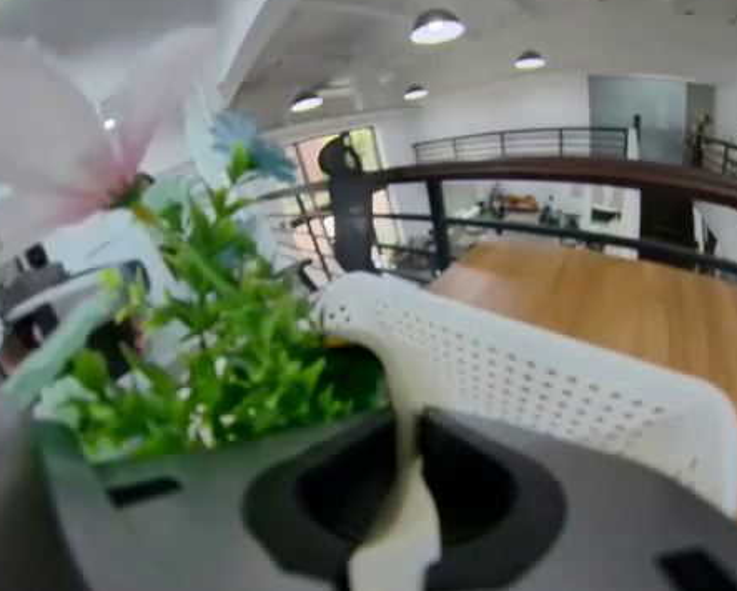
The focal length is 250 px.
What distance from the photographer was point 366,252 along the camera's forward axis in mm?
1029

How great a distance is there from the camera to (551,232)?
0.657m

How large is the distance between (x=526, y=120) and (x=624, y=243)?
244.07 inches

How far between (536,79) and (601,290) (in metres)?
6.508

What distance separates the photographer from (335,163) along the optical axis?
1002mm

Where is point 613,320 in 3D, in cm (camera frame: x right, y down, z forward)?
(44.2, 5.1, 32.5)

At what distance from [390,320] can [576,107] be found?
21.875 ft

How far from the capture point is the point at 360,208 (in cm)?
95.6

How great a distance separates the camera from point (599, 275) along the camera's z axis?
419 mm

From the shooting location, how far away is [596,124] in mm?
3249

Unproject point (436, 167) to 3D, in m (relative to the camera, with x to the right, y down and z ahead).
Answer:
(0.250, -0.491, 0.856)

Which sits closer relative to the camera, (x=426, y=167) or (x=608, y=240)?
(x=608, y=240)

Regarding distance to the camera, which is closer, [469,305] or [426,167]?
[469,305]

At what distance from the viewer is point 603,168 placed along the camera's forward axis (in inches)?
17.17

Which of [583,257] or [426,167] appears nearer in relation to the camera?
[583,257]

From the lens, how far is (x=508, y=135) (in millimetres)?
4860

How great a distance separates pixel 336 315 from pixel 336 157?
2.999 ft

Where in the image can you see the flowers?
(203,352)
